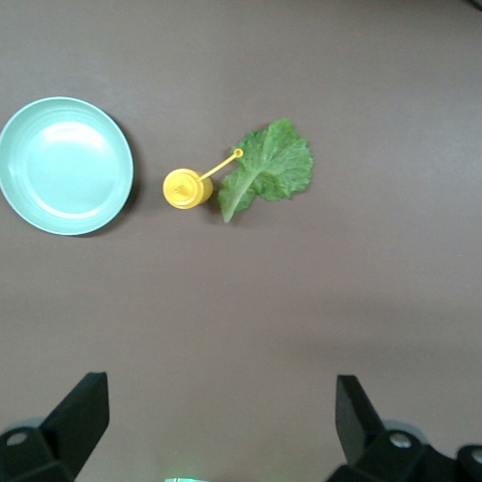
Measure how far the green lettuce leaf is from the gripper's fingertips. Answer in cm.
44.7

